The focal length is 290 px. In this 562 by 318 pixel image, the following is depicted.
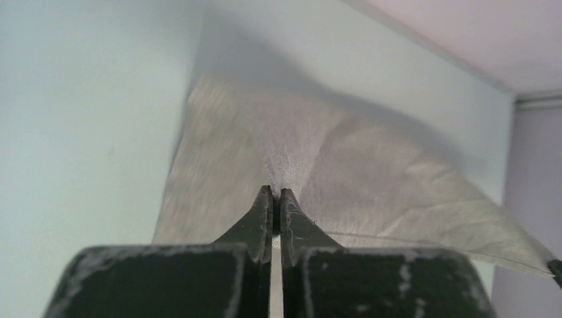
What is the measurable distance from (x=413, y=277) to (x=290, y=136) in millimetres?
248

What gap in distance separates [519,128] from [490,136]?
16.3 cm

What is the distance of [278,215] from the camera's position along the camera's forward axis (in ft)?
0.35

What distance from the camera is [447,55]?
0.44 m

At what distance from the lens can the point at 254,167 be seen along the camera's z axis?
10.34 inches

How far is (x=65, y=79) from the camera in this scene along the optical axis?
19.4 centimetres

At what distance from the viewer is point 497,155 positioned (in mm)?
556

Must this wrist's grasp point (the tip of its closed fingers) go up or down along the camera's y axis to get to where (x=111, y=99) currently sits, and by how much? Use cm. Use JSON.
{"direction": "up", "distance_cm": 6.3}

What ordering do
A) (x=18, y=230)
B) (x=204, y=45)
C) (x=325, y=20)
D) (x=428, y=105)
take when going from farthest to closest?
(x=428, y=105) → (x=325, y=20) → (x=204, y=45) → (x=18, y=230)

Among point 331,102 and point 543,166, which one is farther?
point 543,166

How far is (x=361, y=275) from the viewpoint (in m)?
0.03

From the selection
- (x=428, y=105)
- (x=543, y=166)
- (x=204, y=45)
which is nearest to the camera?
(x=204, y=45)

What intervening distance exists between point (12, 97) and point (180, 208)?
132mm

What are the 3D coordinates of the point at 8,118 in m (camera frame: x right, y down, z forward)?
(-0.175, -0.026, 0.180)

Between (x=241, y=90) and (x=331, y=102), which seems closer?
(x=241, y=90)

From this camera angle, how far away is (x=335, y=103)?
32.4 centimetres

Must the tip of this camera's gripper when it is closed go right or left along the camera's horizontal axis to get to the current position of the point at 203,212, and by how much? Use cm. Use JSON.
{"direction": "left", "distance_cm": 6.7}

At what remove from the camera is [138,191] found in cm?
22.3

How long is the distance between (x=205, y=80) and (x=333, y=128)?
0.14 m

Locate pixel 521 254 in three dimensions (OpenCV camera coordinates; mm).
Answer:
(266, 105, 314)

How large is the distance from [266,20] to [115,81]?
14.6 cm

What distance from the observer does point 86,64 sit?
0.20m

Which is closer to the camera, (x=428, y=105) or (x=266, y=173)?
(x=266, y=173)

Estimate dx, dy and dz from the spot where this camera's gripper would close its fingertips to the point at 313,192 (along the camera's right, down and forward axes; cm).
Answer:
(3.2, 1.5, 13.7)

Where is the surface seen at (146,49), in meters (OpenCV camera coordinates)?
(-0.105, -0.086, 0.219)

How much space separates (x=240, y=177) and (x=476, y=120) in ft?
1.51

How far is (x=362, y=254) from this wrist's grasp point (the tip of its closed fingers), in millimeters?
116
